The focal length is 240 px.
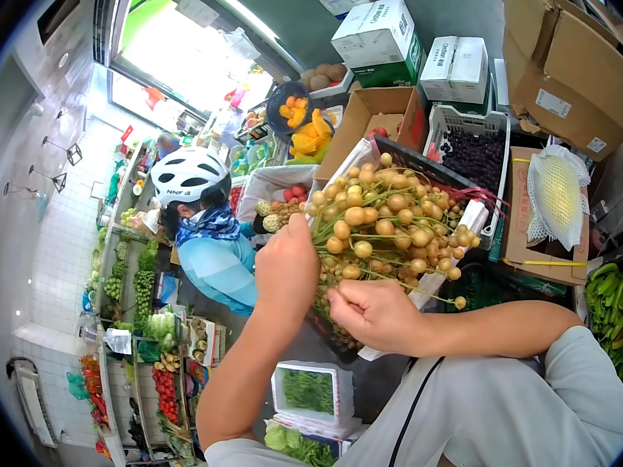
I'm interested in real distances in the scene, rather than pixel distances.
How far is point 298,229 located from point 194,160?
0.491 m

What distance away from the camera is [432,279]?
40.8 cm

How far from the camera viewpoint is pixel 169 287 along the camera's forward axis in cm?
342.0

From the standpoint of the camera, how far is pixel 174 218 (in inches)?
27.08

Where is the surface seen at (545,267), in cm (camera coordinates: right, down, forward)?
(77.4, 11.5, 49.8)

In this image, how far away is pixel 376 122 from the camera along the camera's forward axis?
3.653 ft

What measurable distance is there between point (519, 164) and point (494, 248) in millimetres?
369

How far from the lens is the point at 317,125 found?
1.242 m

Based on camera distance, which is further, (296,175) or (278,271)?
(296,175)

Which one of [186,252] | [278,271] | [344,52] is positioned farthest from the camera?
[344,52]

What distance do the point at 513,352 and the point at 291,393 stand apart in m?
1.761

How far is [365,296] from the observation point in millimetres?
244

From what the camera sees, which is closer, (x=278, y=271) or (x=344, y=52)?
(x=278, y=271)

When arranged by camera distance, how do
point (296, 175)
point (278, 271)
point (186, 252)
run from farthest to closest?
1. point (296, 175)
2. point (186, 252)
3. point (278, 271)

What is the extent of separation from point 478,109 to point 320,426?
78.14 inches

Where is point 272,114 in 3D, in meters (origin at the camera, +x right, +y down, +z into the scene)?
(-0.277, -0.805, 1.470)

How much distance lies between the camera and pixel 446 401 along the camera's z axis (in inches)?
8.67

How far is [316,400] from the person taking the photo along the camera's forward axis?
1.437m

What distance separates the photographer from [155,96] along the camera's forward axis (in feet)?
7.672

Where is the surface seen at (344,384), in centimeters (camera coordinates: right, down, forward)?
(20.6, 99.1, 133.8)

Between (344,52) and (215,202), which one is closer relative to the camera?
(215,202)

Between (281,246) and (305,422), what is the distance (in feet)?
5.323

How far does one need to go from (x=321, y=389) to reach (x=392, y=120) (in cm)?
172.0
